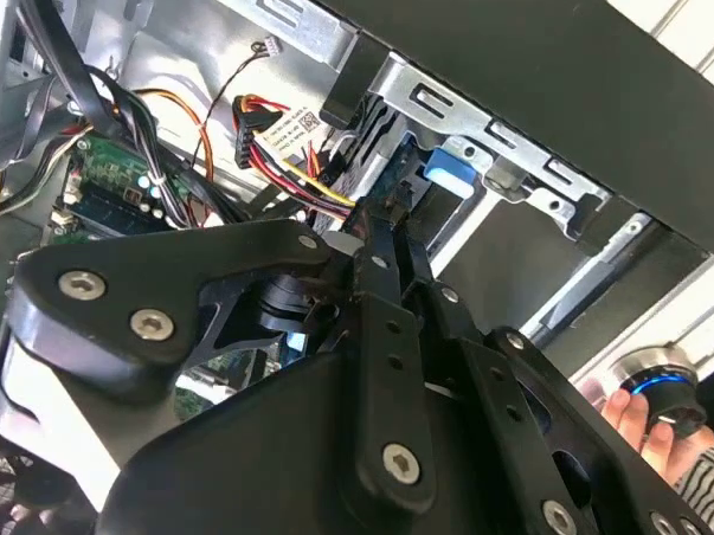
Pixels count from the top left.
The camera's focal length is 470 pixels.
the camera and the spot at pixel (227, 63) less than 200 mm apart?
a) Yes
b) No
b)
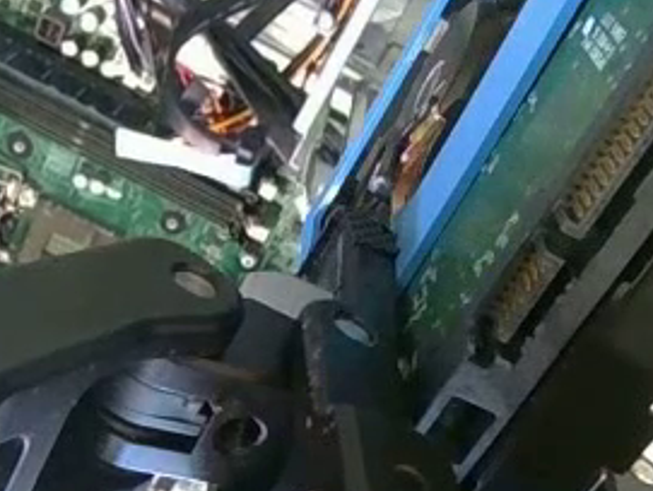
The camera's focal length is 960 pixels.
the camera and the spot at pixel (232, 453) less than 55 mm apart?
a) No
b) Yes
a)
